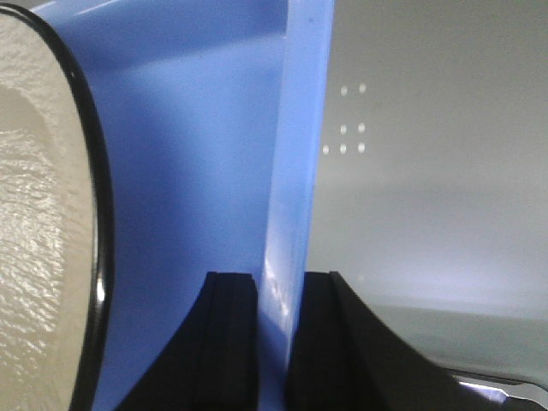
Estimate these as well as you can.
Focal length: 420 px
- Need the closer of the point at [141, 138] and the point at [249, 35] to the camera. Reply in plain English.
- Looks like the point at [249, 35].
- What's the camera's distance to the point at [219, 127] in mm? Reply in plain English.
- About 172 mm from the camera.
- What is the depth value of the point at [91, 13] in mm? Reply in plain English.
- 172 mm.
- What's the range from the camera to the point at [47, 81] in mm? Reply in plain English.
- 133 mm.
- Between the point at [38, 91] and the point at [114, 31], how much farther out is the latter in mm? Reply in plain English.
- The point at [114, 31] sits 37 mm further back.
- Measure how far the point at [91, 13] and the point at [249, 35] are from each other. (in mm) Reply in plain English.
- My estimate is 66 mm.
